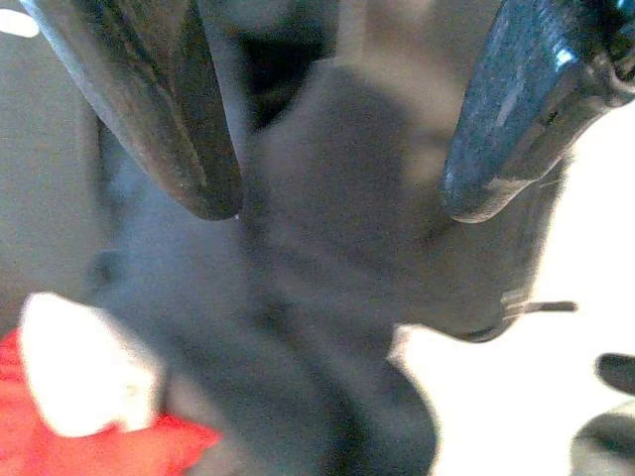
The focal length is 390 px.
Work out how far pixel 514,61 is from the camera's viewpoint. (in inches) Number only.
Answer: 2.5
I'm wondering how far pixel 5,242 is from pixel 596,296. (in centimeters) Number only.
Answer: 82.4
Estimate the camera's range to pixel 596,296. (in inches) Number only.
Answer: 26.1
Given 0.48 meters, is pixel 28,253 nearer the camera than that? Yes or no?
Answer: Yes
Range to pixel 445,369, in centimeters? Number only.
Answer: 83.6
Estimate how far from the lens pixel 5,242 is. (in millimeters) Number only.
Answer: 363
